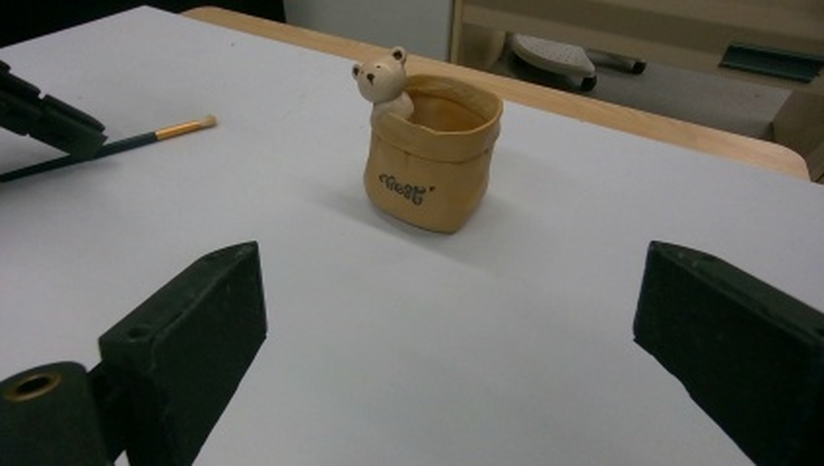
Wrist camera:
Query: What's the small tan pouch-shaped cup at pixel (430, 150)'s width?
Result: 2.8 in
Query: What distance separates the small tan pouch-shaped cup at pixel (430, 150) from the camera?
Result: 9.1 in
